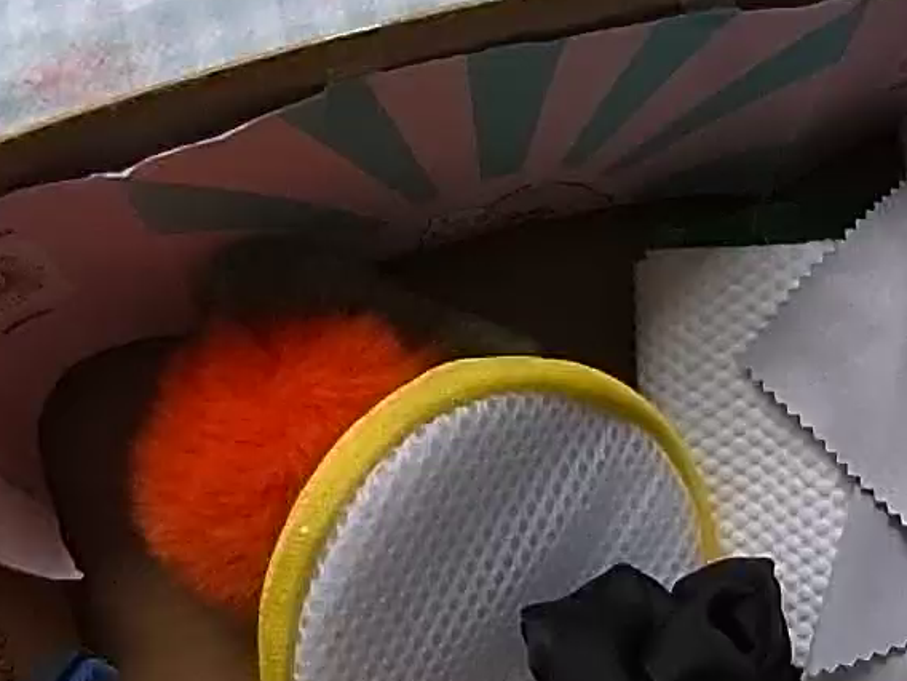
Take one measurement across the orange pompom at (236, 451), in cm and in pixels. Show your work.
Physical span ≈ 6.0 cm
Edge pixels: (158, 560), (335, 315)
Span in the image = √((335 - 158)² + (560 - 315)²) = 302 px
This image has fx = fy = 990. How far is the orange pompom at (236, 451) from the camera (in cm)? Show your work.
Depth = focal length · physical span / span in the image = 990 · 6.0 / 302 = 19.7 cm
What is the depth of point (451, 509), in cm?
17.7
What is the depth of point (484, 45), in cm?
17.1
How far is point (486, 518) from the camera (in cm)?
18.3
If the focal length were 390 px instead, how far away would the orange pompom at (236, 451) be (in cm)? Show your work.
Depth = focal length · physical span / span in the image = 390 · 6.0 / 302 = 7.7 cm
